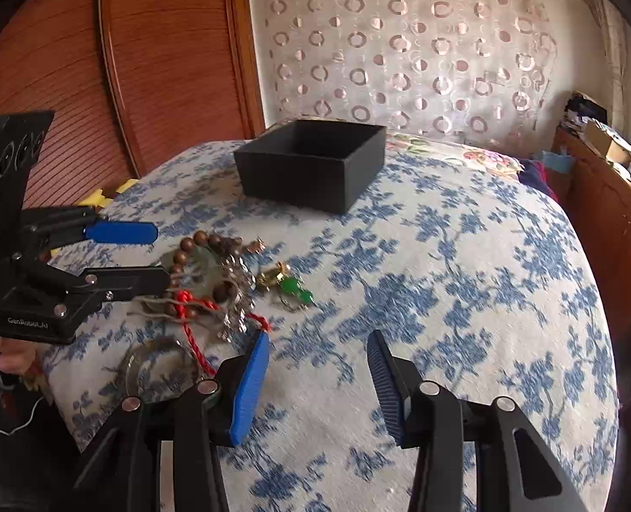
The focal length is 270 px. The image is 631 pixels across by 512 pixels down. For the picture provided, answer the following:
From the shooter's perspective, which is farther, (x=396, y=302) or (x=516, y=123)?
(x=516, y=123)

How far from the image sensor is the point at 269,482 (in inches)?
3.69

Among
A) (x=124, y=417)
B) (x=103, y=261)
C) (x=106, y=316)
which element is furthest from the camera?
(x=103, y=261)

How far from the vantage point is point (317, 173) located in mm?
227

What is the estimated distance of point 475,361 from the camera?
0.430 ft

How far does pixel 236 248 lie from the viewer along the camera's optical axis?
0.684ft

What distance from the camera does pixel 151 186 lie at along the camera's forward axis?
37.3 cm

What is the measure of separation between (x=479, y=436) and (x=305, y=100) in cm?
241.4

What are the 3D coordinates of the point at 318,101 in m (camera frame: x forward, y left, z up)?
(1.982, -0.022, 1.314)

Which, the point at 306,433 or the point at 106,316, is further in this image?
the point at 106,316

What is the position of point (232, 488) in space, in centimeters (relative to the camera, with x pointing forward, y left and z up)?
(9.0, 4.3, -11.7)

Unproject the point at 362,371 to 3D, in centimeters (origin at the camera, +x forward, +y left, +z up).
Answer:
(13.8, -2.6, -6.5)

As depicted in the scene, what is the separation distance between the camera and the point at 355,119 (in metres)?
1.971

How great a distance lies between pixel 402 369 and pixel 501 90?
85.58 inches

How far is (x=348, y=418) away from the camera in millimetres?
118

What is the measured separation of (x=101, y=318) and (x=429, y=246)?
0.297m

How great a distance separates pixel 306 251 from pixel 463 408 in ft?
0.555

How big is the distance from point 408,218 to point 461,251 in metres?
0.062

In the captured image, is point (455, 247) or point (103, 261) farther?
point (103, 261)

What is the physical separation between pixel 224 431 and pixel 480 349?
0.152m

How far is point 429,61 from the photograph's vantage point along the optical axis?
1406mm

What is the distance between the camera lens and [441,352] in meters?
0.140

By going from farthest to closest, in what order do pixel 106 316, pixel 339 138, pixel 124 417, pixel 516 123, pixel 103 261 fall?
pixel 516 123 > pixel 339 138 > pixel 103 261 > pixel 106 316 > pixel 124 417
